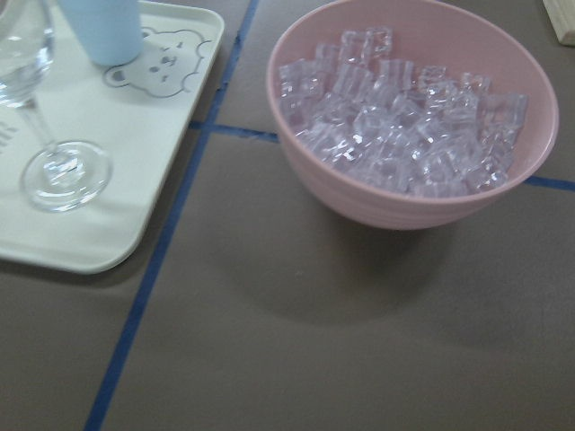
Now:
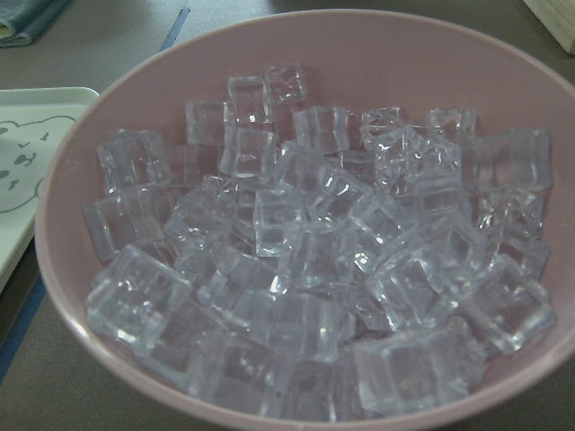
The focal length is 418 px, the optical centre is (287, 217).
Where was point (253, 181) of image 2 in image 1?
[353, 100]
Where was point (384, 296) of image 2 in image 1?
[427, 170]
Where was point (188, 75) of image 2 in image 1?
[324, 27]
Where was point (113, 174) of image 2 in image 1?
[287, 83]
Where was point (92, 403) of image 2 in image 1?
[245, 214]
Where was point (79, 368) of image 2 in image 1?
[234, 196]
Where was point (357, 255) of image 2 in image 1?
[413, 148]
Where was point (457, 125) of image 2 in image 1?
[479, 85]
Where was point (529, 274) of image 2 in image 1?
[501, 169]
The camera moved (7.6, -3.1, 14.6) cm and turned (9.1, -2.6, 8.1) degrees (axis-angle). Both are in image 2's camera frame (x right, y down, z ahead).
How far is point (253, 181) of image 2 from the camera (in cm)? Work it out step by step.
Same point in image 1: (353, 100)
Lens distortion: small
Without the rotation = (353, 100) rotated by (-9.1, 2.6, -8.1) degrees = (358, 159)
Parallax in x = 358 - 253 = 105 px
Pixels from centre = 358 - 287 = 71 px
Depth = (focal length * move right - pixels from centre * move ahead) / parallax = (418 * 7.6 - 71 * 14.6) / 105 = (3176.8 - 1036.6) / 105 = 2140.2 / 105 = 20.4 cm
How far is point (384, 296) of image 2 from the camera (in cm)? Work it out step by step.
Same point in image 1: (427, 170)
Lens distortion: small
Without the rotation = (427, 170) rotated by (-9.1, 2.6, -8.1) degrees = (444, 215)
Parallax in y = 215 - 296 = -81 px
Pixels from centre = 215 - 217 = -2 px
Depth = (focal length * move down - pixels from centre * move ahead) / parallax = (418 * (-3.1) - (-2) * 14.6) / (-81) = (-1295.8 - (-29.2)) / (-81) = -1266.6 / (-81) = 15.6 cm
